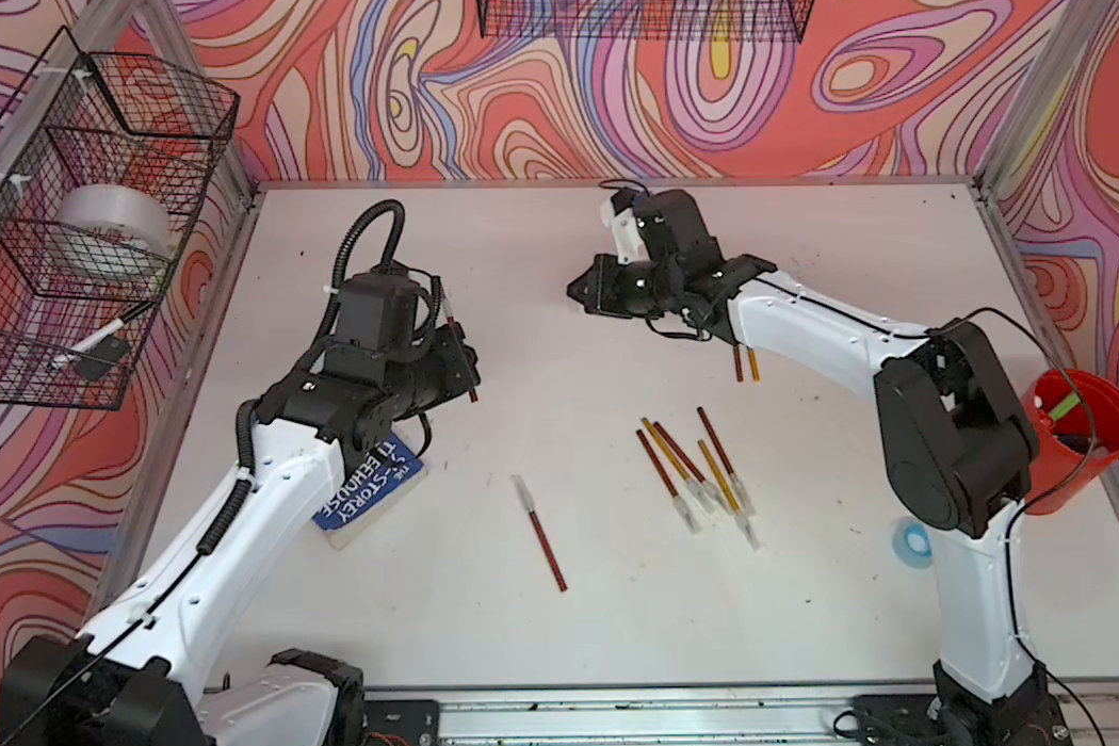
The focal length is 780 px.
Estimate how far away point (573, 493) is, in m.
0.906
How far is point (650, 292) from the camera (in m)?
0.832
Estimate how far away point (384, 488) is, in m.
0.887
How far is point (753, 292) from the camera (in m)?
0.695
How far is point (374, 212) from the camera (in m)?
0.635
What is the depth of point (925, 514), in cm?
56.7
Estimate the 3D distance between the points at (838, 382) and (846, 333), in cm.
4.2
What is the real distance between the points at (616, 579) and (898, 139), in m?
0.798
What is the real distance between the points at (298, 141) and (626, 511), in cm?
74.1
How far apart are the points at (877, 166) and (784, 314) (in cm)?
70.6
